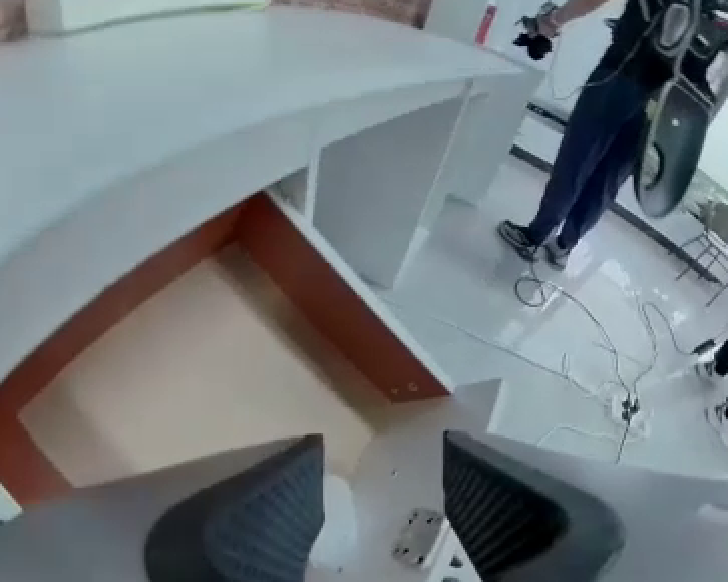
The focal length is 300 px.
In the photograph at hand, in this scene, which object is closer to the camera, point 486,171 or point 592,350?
point 592,350

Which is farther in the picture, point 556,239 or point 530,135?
point 530,135

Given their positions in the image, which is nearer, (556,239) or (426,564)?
(426,564)

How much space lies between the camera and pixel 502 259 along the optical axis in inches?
51.42

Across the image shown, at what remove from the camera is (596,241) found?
1.688 metres

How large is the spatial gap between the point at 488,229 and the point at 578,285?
1.804 feet

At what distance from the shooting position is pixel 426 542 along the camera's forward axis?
0.533 ft

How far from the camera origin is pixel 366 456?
30.3 cm

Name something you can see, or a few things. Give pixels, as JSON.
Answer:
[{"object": "person", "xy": [604, 83]}]

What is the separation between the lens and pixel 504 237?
1422 mm

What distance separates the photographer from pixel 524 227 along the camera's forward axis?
1378mm

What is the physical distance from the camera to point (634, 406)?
0.899 metres

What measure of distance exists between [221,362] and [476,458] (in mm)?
261

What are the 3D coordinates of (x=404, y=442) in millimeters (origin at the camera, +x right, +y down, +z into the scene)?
(38, 150, 279)

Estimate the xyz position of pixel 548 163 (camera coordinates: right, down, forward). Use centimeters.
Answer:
(161.3, -113.4, 227.2)

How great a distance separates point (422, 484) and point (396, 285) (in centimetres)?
87.8

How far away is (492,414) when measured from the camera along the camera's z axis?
0.224m

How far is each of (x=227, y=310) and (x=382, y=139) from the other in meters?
0.615
